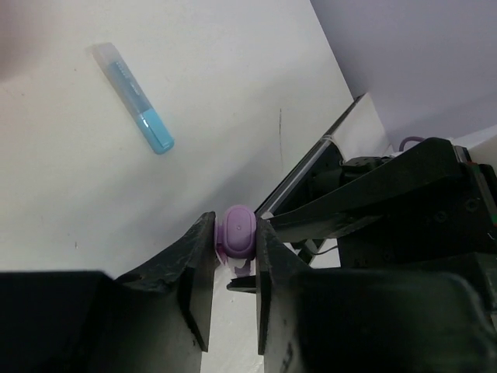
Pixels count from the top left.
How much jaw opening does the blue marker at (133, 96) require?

Approximately 2.2 cm.

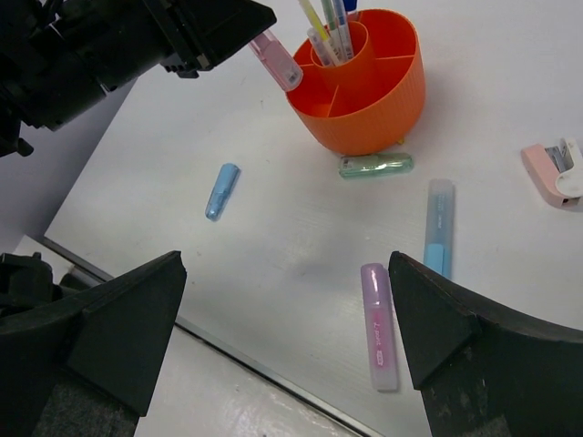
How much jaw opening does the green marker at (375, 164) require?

Approximately 2.6 cm.

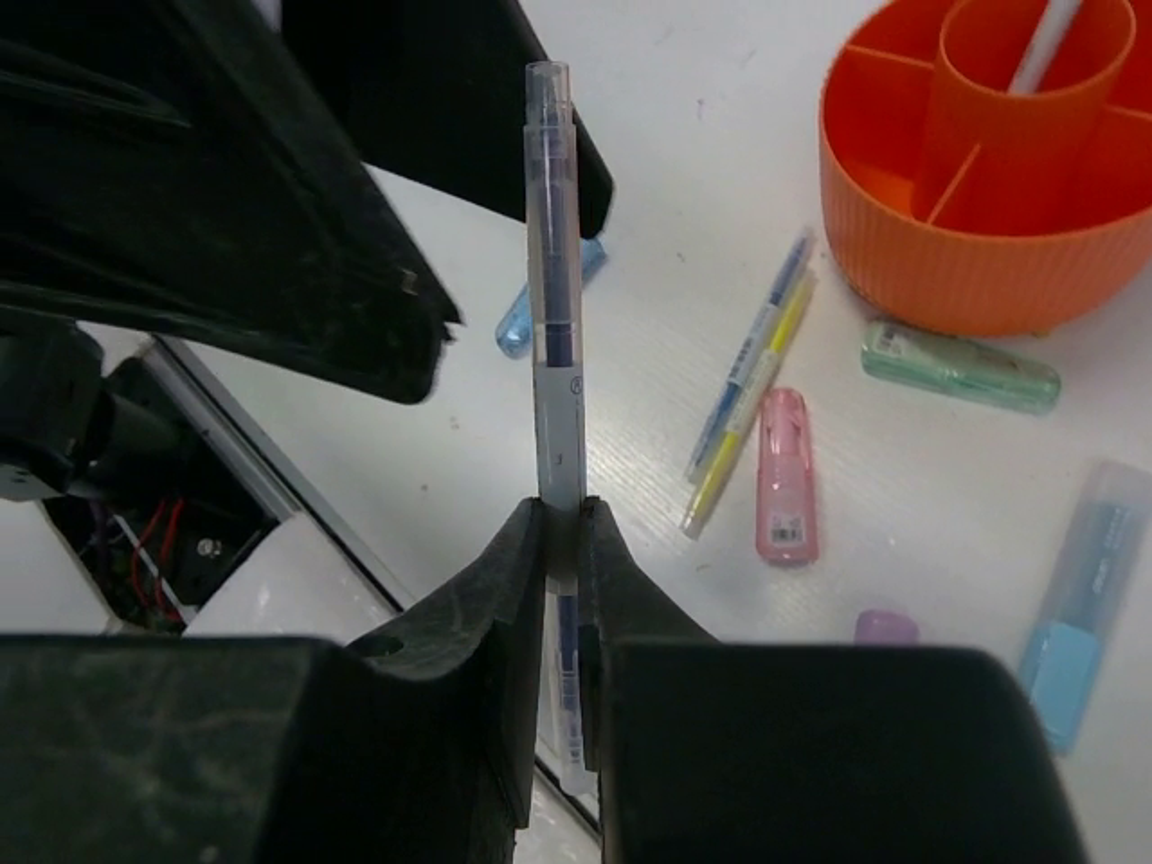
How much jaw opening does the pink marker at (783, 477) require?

Approximately 2.6 cm.

